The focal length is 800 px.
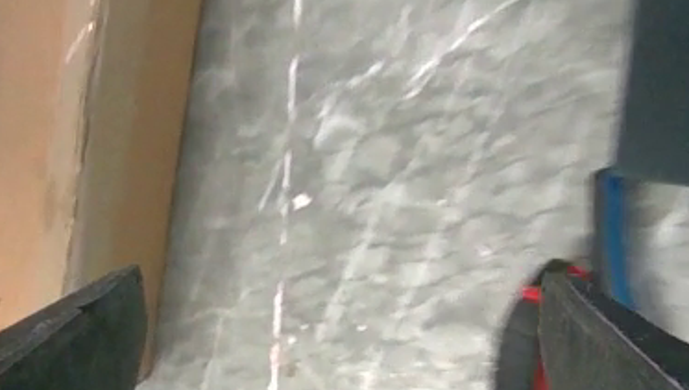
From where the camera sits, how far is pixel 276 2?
14.09 inches

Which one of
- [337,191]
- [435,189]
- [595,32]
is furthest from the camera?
[337,191]

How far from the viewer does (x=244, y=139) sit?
0.368m

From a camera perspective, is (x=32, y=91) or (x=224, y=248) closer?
(x=32, y=91)

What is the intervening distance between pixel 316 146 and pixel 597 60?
0.407 feet

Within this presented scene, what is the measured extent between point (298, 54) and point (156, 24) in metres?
0.063

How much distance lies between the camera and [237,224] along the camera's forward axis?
0.370m

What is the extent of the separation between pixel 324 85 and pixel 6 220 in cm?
15.3

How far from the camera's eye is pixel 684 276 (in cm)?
26.6

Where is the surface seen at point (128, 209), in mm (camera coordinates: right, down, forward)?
(-96, 7, 362)

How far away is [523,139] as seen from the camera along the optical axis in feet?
0.973

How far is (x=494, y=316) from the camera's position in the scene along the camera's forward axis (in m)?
0.303

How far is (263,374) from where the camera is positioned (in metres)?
0.362

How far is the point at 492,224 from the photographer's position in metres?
0.304

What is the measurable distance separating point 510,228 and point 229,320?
0.472 feet

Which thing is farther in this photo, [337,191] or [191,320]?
[191,320]

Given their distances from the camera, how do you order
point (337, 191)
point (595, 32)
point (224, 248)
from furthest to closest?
point (224, 248) → point (337, 191) → point (595, 32)

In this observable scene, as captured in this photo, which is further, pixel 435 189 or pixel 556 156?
pixel 435 189

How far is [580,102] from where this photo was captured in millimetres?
285

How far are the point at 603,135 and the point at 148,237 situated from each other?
21.1cm

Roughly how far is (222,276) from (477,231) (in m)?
0.129

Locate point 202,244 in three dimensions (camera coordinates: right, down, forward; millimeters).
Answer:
(-67, 23, 381)

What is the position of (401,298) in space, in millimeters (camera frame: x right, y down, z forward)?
(23, 42, 324)
